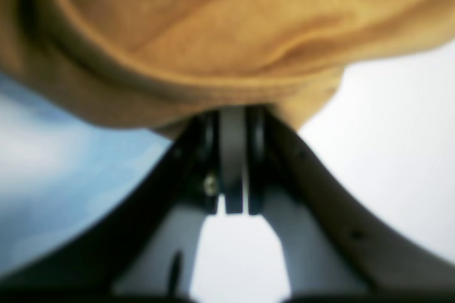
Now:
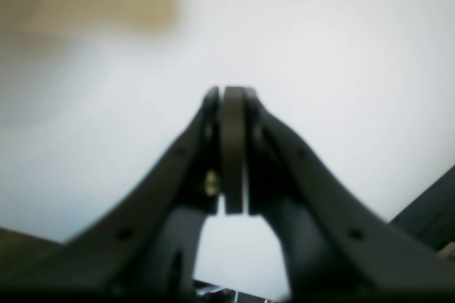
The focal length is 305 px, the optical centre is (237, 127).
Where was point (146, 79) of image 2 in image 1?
out of view
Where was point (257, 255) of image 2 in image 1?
out of view
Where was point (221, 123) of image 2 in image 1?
on the gripper
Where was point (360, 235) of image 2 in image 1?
on the gripper
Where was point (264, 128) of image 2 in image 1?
on the gripper
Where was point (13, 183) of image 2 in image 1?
out of view
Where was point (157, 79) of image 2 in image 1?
out of view
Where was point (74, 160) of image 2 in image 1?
out of view
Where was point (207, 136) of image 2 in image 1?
on the gripper
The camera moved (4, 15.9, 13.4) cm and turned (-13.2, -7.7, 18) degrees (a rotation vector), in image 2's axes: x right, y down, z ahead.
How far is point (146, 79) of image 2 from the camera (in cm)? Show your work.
Match in image 1: out of view, so can't triangulate
Depth by eye ≈ 15.4 cm
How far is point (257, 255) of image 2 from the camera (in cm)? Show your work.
Match in image 1: out of view, so can't triangulate
Depth by eye ≈ 33.0 cm
